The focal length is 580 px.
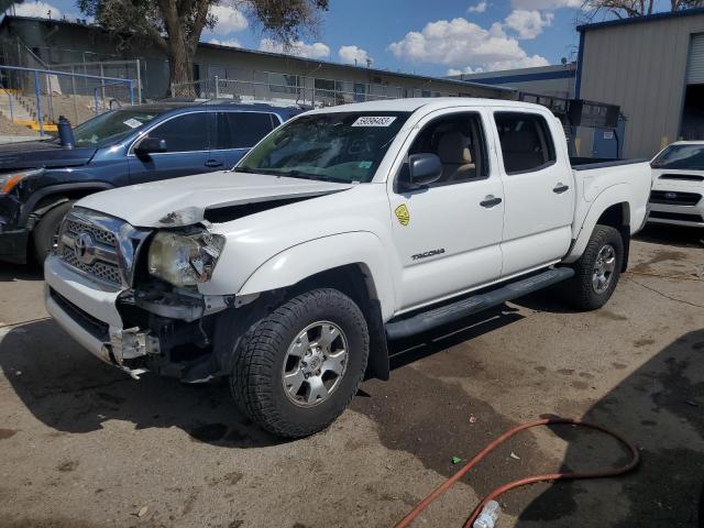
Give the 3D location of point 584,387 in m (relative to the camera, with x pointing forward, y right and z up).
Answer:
(4.14, 1.67, -0.89)

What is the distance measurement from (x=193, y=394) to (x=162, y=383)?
294mm

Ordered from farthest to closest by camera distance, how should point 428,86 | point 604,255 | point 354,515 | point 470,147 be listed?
point 428,86, point 604,255, point 470,147, point 354,515

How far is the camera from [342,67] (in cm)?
3072

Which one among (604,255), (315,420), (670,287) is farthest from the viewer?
(670,287)

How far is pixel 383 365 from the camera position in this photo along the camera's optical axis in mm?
3654

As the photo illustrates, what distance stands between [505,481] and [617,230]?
3.76m

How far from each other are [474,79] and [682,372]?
1657 inches

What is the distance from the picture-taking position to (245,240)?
114 inches

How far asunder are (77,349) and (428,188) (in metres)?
3.01

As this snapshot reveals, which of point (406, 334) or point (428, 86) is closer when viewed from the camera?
point (406, 334)

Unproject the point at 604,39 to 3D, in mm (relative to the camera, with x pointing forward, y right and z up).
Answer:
(19641, 8579, 7645)

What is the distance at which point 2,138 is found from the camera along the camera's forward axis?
1248cm

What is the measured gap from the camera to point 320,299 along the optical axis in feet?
10.5

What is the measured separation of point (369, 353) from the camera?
3658 millimetres

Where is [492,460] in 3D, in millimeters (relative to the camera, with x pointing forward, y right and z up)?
(3219, 781, -1094)

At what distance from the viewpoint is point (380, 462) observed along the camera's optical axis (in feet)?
10.5

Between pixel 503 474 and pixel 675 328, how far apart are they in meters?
3.25

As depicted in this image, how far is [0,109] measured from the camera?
17094 mm

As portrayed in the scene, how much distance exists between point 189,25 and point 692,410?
2285cm

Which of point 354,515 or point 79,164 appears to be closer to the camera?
point 354,515

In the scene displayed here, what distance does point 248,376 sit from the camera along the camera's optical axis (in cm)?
299
